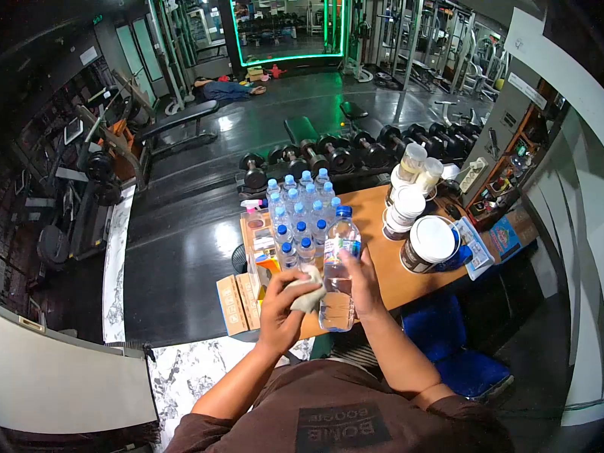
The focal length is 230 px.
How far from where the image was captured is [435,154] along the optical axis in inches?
46.17

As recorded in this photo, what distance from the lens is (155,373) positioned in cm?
125.0

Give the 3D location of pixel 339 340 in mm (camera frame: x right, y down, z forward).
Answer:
(257, 772, 1430)

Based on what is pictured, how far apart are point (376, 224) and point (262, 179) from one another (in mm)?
581

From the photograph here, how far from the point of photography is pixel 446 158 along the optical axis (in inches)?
49.00

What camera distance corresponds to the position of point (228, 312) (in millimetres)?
1225

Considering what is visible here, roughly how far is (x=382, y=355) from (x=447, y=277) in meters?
0.772

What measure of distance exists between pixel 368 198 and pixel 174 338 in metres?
1.685

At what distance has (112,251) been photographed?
184.3 centimetres

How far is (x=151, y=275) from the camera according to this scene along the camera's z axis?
1.733 metres

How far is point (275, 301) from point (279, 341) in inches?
2.72

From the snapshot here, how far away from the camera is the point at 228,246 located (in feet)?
6.385

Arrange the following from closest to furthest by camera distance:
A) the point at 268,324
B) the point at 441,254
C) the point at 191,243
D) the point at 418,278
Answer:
the point at 268,324
the point at 441,254
the point at 418,278
the point at 191,243

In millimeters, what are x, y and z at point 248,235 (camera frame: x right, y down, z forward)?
(-235, 37, 999)

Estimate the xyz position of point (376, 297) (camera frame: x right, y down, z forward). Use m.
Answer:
(0.126, 0.119, 0.366)

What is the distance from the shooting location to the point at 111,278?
5.442 ft

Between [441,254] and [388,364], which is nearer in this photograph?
[388,364]

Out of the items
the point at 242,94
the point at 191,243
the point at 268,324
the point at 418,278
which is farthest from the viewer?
the point at 242,94

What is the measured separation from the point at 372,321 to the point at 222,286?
44.41 inches

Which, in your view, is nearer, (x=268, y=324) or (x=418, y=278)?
(x=268, y=324)

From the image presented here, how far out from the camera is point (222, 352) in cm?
140.7

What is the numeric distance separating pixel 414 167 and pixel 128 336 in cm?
232.9
